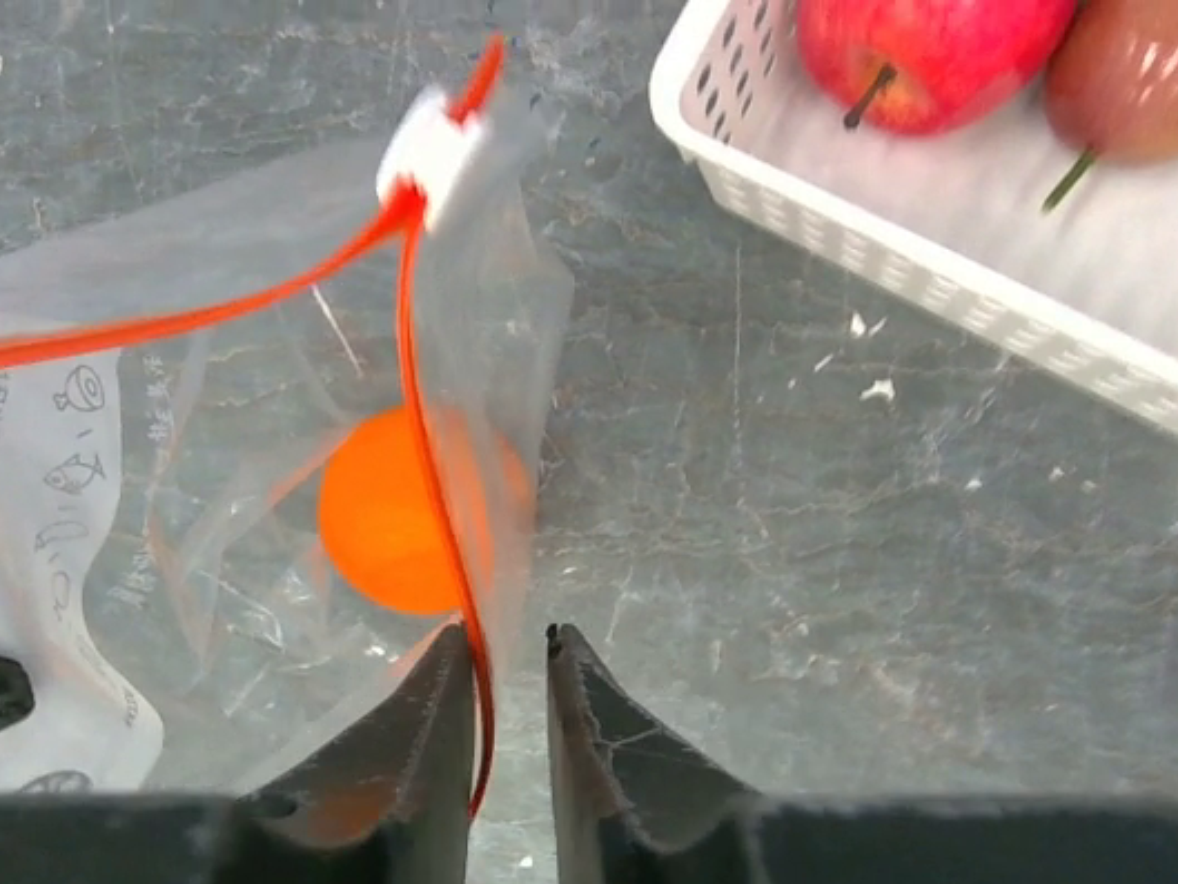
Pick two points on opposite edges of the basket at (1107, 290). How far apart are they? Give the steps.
True span ~ 8.3 cm
Edge pixels: (922, 303), (1028, 92)
Span in pixels = sqrt((1028 - 922)**2 + (303 - 92)**2) = 236 px
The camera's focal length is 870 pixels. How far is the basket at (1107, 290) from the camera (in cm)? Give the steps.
Depth = focal length * true span / span in pixels = 870 * 8.3 / 236 = 30.6 cm
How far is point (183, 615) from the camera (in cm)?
40.3
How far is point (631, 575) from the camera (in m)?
0.34
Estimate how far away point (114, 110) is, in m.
0.41
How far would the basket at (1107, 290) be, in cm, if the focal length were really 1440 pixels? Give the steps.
Depth = focal length * true span / span in pixels = 1440 * 8.3 / 236 = 50.6 cm
